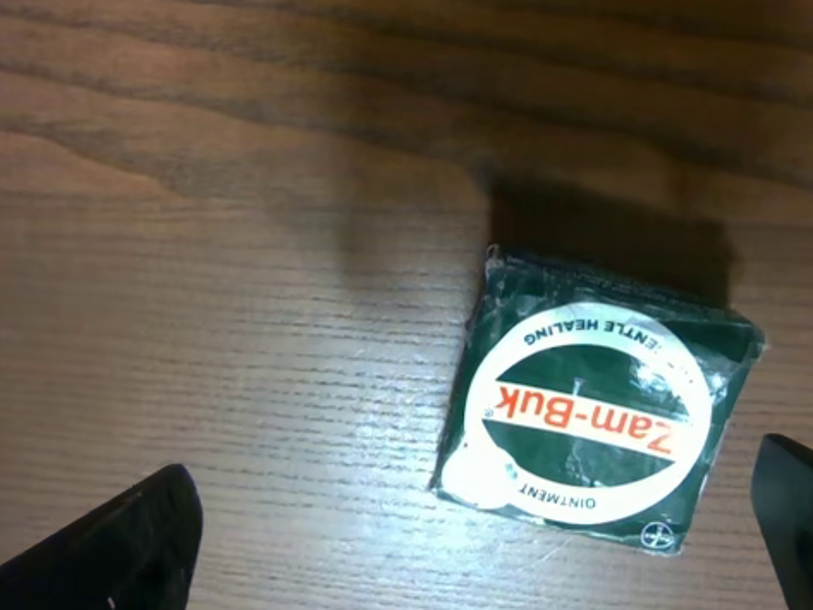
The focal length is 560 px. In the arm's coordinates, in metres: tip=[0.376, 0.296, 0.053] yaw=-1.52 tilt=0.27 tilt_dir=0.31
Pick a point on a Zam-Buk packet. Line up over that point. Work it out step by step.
Zam-Buk packet: at (604, 413)
Going straight down, the gripper lands at: (469, 427)
Gap right in the picture ≈ 0.029 m
Gap up in the picture ≈ 0.004 m
Picture right, in the arm's axes = (cos(yaw), sin(yaw)) = (cos(-1.52), sin(-1.52)) = (0.051, -0.999)
Picture up, in the arm's axes = (-sin(yaw), cos(yaw)) = (0.999, 0.051)
Move = gap right · picture right + gap up · picture up = 0.029 · (0.051, -0.999) + 0.004 · (0.999, 0.051) = (0.005, -0.029) m
New position = tip + move = (0.376, 0.296) + (0.005, -0.029) = (0.381, 0.267) m
Distance to move = √(0.005² + (-0.029)²) = 0.029 m
Lined up before the move (within 0.02 m)? 0.029 ≥ 0.02, so no
